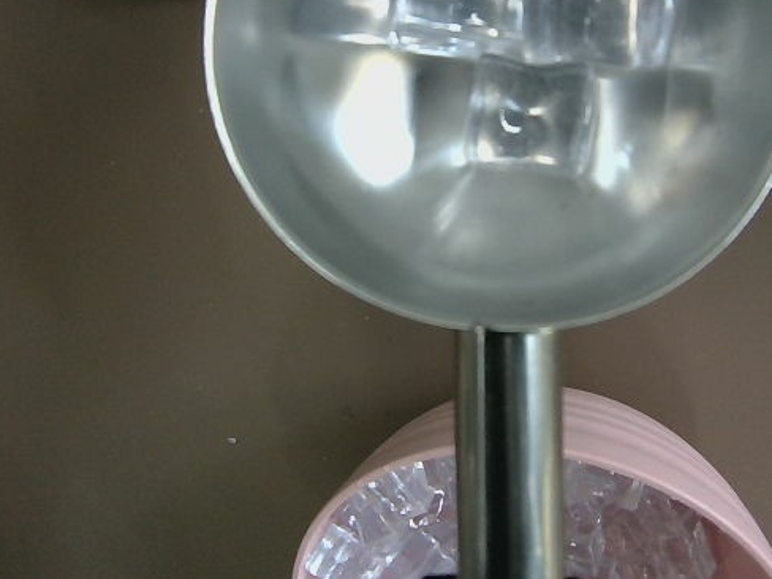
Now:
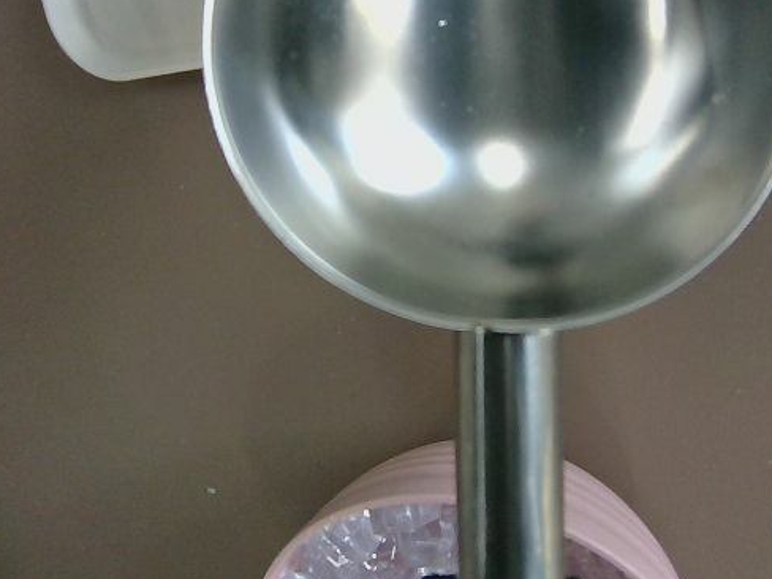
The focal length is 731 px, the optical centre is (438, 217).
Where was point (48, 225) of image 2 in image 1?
[52, 154]
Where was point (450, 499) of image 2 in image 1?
hidden
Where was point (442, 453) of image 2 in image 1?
hidden
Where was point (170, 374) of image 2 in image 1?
[187, 316]
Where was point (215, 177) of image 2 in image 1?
hidden
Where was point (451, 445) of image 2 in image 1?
hidden
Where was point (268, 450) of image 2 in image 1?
[294, 397]
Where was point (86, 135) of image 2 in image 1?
[93, 52]
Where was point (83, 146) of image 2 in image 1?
[90, 64]
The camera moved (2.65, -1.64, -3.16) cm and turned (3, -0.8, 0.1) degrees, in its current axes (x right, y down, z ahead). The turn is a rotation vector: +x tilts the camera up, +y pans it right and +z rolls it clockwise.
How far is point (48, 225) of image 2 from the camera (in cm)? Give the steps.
In image 1: (52, 154)
Lens distortion: small
Corrected for the turn = (52, 154) rotated by (-3, 0.8, -0.1) degrees = (66, 193)
Shift in y = 193 - 225 = -32 px
Pixels from centre = 193 - 217 = -24 px
Depth = (focal length × move down - pixels from centre × move ahead) / shift = (731 × (-1.64) - (-24) × (-3.16)) / (-32) = (-1198.84 - 75.84) / (-32) = -1274.68 / (-32) = 39.8 cm
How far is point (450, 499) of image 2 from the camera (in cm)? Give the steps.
In image 1: hidden, so can't triangulate
Estimated depth ≈ 31.6 cm
